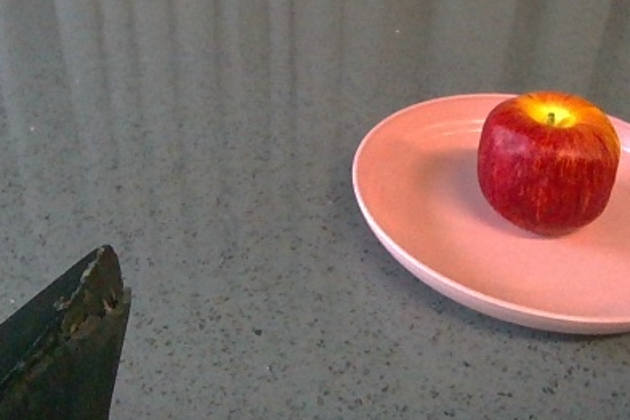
[request] Roughly how far is the plate at (x=435, y=209) from the apple at (x=547, y=164) in the actual scene? [mm] Roughly is fine.
[reply] 77 mm
[request] How wide do my fingers need to spread to hold the apple at (x=547, y=164)? [mm] Roughly is fine.
[reply] 67 mm
[request] Does the plate at (x=435, y=209) or the apple at (x=547, y=164) sit farther from the camera?
[reply] the plate
